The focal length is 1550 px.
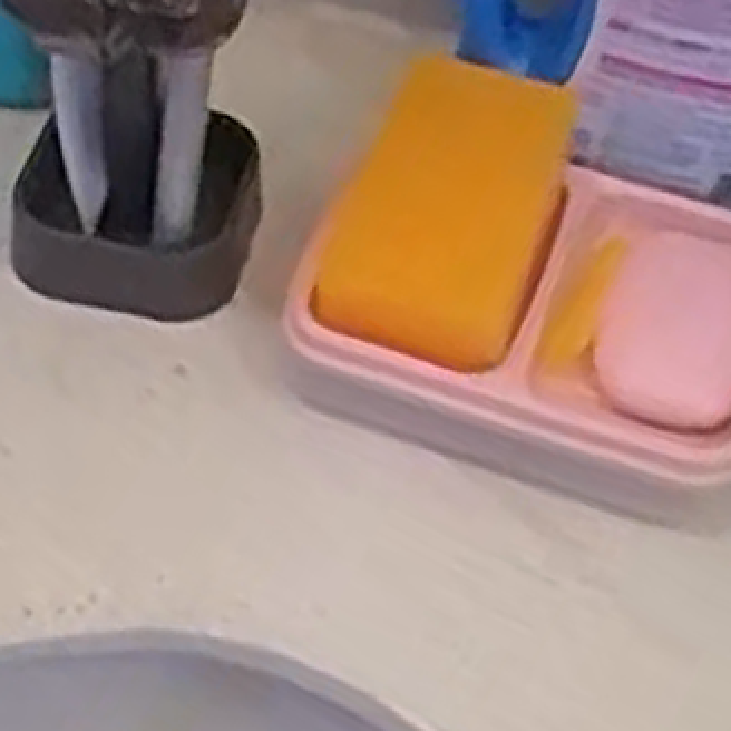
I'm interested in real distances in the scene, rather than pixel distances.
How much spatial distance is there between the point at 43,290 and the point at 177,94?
9.3 cm

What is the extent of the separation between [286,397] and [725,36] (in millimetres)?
190

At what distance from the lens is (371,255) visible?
61.0cm

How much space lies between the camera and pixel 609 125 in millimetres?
556

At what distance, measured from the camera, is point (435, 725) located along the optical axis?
0.46 m

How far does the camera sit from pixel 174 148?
0.52 m

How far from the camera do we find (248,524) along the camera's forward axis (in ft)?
1.64

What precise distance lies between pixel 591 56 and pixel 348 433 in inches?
6.11

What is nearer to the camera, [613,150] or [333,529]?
[333,529]

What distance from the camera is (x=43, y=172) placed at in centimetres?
52.3

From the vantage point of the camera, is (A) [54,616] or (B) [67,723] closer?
(A) [54,616]

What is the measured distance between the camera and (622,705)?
46.9 centimetres

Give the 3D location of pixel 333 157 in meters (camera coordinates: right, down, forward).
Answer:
(-0.013, -0.081, 0.603)

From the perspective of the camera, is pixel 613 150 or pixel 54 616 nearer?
pixel 54 616

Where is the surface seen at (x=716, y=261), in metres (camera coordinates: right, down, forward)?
(0.119, -0.035, 0.534)

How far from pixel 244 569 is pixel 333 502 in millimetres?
39

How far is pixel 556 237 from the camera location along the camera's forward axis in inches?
21.85

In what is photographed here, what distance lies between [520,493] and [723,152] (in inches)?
5.61

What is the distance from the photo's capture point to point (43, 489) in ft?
1.63

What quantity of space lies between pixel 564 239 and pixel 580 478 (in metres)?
0.09

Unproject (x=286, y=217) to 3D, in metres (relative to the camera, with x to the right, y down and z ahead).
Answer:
(-0.032, -0.060, 0.629)
